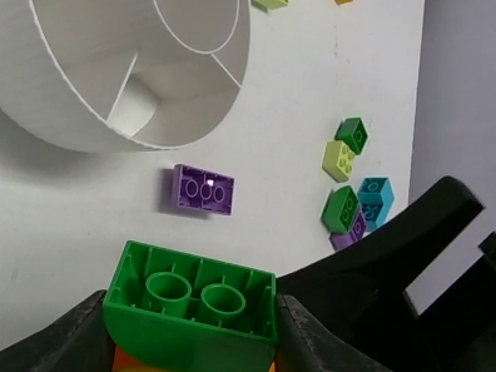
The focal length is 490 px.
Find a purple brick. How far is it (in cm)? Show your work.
Position in the image: (198, 189)
Edges: (199, 209), (205, 171)
Size in the image = sqrt((205 - 199)^2 + (209 - 171)^2) = 38 px
Actual size: about 3.1 cm
Depth = focal length * actual size / size in the image = 490 * 3.1 / 38 = 40.0 cm
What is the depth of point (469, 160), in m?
0.776
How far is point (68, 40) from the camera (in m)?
0.254
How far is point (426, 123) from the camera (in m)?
0.820
